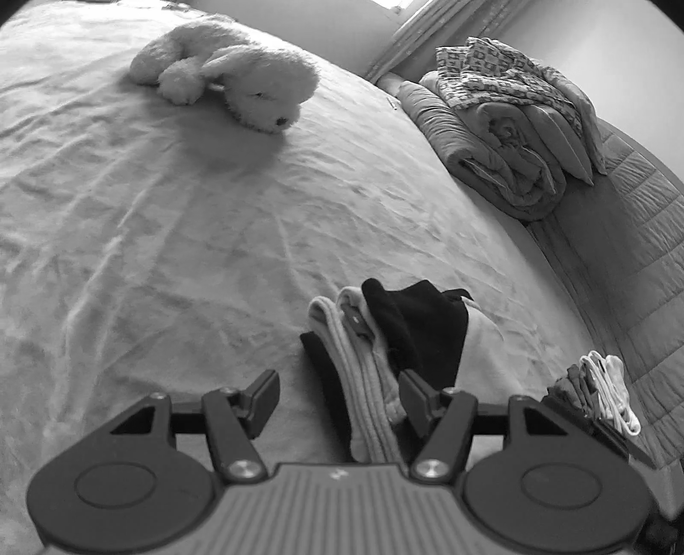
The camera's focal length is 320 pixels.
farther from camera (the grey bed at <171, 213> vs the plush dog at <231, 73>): the plush dog
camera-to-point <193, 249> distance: 209 millimeters
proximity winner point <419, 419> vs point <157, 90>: point <419, 419>
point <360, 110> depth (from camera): 726 millimeters
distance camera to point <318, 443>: 181 millimeters
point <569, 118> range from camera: 679 millimeters
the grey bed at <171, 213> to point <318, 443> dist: 194 millimeters
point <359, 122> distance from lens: 631 millimeters
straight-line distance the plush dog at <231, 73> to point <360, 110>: 517 millimeters
